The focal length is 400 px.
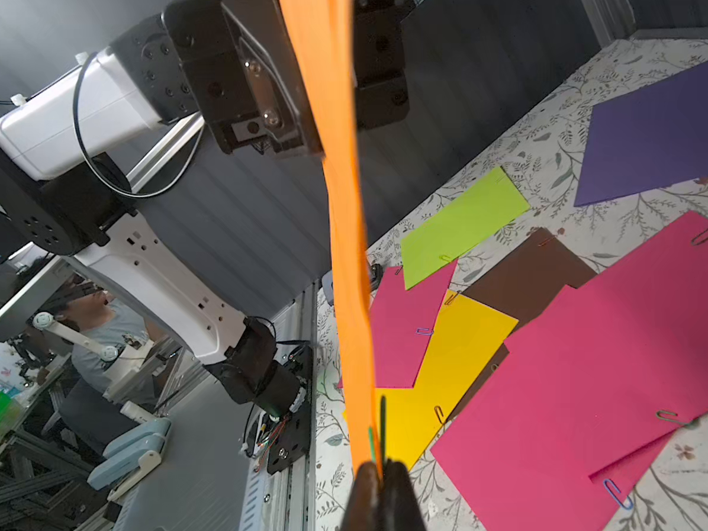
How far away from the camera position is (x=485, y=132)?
2.522 ft

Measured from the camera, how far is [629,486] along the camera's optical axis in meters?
0.257

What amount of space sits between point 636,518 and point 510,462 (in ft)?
0.310

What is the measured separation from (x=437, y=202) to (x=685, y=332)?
1.562 ft

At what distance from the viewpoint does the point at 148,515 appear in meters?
0.716

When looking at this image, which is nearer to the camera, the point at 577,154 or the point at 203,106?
the point at 203,106

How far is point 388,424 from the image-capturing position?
45.3cm

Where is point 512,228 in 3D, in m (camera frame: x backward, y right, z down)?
(-0.522, 0.216, -0.048)

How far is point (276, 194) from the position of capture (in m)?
0.814

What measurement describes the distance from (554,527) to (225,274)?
0.757 m

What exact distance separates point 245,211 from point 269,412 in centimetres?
39.1

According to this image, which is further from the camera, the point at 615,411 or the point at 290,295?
the point at 290,295

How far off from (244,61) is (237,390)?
0.452 m

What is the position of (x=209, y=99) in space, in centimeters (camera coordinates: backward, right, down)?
(-20.5, -7.1, -7.8)

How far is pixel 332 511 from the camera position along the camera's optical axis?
0.432 metres

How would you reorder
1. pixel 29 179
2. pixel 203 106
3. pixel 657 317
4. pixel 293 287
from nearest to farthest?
pixel 203 106, pixel 657 317, pixel 29 179, pixel 293 287

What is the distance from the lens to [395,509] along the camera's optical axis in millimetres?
77

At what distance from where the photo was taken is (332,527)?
0.420 m

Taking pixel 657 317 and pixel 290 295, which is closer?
pixel 657 317

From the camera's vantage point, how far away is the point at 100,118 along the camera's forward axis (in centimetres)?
34.5

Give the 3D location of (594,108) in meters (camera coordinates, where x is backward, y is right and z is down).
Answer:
(-0.560, 0.358, -0.219)

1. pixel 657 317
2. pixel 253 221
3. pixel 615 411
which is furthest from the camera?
pixel 253 221

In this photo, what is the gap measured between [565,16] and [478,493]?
74.6 cm
